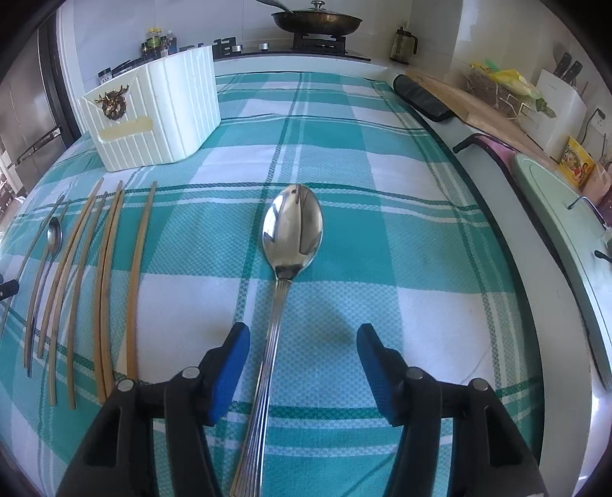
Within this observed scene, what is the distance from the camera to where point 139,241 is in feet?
0.511

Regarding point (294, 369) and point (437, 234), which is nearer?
point (294, 369)

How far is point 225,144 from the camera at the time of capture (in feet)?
0.791

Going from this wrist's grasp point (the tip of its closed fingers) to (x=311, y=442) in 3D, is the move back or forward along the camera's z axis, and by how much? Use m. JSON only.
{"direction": "back", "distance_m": 0.034}

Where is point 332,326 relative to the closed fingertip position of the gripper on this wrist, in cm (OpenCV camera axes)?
(1.6, -0.1, 0.2)

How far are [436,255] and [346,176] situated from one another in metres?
0.109

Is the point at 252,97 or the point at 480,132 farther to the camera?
the point at 252,97

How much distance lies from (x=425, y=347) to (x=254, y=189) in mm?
178

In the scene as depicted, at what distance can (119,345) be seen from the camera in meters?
0.114

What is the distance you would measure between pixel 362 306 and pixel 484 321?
97 mm

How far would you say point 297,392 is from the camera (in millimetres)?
110

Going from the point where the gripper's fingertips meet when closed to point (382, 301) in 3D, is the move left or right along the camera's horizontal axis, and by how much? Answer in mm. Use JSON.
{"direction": "right", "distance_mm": 49}

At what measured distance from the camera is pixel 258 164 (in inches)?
8.50

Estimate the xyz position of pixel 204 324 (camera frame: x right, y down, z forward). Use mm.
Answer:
(-59, 36, 128)

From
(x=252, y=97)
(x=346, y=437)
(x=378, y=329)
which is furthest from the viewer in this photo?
(x=252, y=97)

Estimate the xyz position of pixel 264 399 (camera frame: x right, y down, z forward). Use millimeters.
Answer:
(-19, 70, 106)

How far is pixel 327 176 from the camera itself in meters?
0.207

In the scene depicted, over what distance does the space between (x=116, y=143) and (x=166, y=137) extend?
7.9cm

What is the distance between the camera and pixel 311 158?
0.733ft

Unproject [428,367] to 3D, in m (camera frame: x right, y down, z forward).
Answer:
(0.075, 0.061, 0.115)

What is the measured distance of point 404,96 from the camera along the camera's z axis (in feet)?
1.126

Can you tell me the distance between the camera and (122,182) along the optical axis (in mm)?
202

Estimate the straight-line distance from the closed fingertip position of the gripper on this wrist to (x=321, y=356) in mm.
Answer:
18

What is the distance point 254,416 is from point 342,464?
2.11 inches

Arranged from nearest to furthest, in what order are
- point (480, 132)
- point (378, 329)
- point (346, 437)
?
point (346, 437), point (378, 329), point (480, 132)

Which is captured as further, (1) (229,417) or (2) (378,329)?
(2) (378,329)

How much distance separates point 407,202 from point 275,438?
20.4 cm
